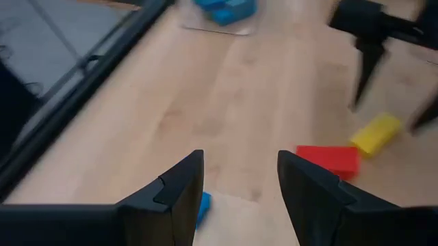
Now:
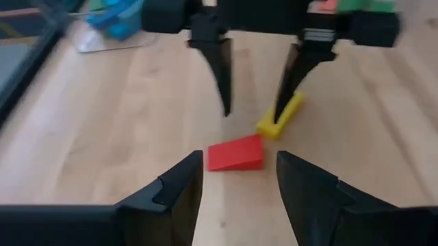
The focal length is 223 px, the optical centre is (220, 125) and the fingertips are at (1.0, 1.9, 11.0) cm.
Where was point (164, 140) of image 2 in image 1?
[254, 127]
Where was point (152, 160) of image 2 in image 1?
[240, 141]
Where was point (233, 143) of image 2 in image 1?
[326, 149]
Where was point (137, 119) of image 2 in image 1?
[230, 102]
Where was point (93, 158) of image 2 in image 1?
[186, 124]
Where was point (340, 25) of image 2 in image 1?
out of view
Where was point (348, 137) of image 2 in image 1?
out of view
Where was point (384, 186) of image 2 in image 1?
out of view
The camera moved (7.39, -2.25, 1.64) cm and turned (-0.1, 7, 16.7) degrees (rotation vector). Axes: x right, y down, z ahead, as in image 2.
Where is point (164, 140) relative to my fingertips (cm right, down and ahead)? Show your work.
Match in image 1: (254, 127)
Lens distortion: small
Corrected for the turn = (254, 127) rotated by (0.1, -7, -16.7) degrees = (226, 121)
Shift in x = 226 - 164 = 62 px
Pixels from centre = 226 - 220 = 6 px
Depth = (focal length * move right - pixels from centre * move ahead) / shift = (223 * 7.39 - 6 * 1.64) / 62 = (1647.97 - 9.84) / 62 = 1638.13 / 62 = 26.4 cm
Right of the camera = (x - centre x) * depth / focal length = (164 - 220) * 26.4 / 223 = -6.6 cm
Down from the camera = (y - centre y) * depth / focal length = (140 - 125) * 26.4 / 223 = 1.8 cm
From the fingertips = (right, down, depth) - fingertips = (-6.6, 1.8, 26.4) - (1.0, 1.9, 11.0) = (-7.6, -0.1, 15.4) cm
Between the fingers? no
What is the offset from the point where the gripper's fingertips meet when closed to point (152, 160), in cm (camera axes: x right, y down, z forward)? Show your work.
Match in image 1: (240, 141)
Lens distortion: small
Corrected for the turn = (240, 141) rotated by (0.1, -7, -16.7) degrees = (217, 138)
Shift in x = 217 - 152 = 65 px
Pixels from centre = 217 - 220 = -3 px
Depth = (focal length * move right - pixels from centre * move ahead) / shift = (223 * 7.39 - (-3) * 1.64) / 65 = (1647.97 - (-4.92)) / 65 = 1652.89 / 65 = 25.4 cm
Right of the camera: about -7.9 cm
Down from the camera: about 4.0 cm
From the fingertips = (right, down, depth) - fingertips = (-7.9, 4.0, 25.4) - (1.0, 1.9, 11.0) = (-8.9, 2.1, 14.4) cm
Between the fingers? no
